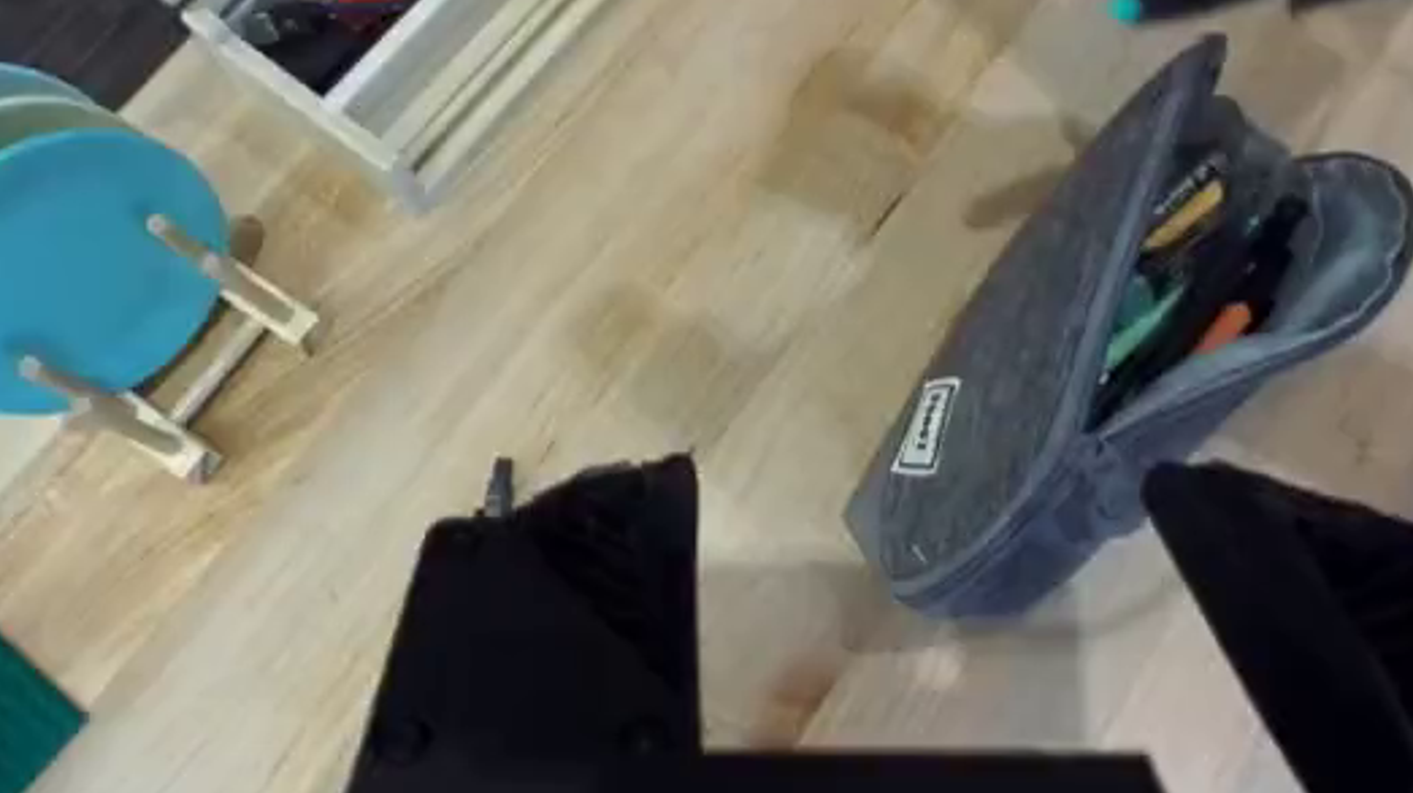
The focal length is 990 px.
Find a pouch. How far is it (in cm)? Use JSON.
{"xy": [997, 491], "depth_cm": 30.8}
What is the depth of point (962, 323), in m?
0.38
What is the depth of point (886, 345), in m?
0.41
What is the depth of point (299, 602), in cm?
38.9
